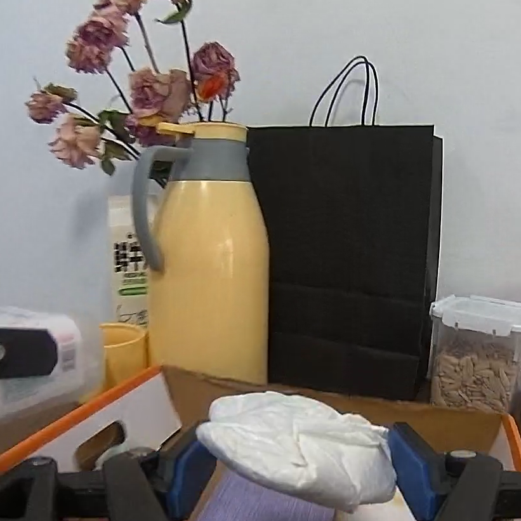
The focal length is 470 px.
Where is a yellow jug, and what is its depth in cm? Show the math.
Pixel: (205, 244)
Endpoints: (145, 261), (268, 246)
Apparent span = √((268 - 145)² + (261 - 246)²) = 124 px
Actual span ≈ 13.1 cm
Depth = focal length × actual span / apparent span = 470 × 13.1 / 124 = 49.7 cm
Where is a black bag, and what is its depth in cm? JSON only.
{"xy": [349, 200], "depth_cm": 53.8}
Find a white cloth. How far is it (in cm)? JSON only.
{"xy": [314, 453], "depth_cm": 12.6}
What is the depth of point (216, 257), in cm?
46.9
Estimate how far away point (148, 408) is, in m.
0.413
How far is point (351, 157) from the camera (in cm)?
52.7
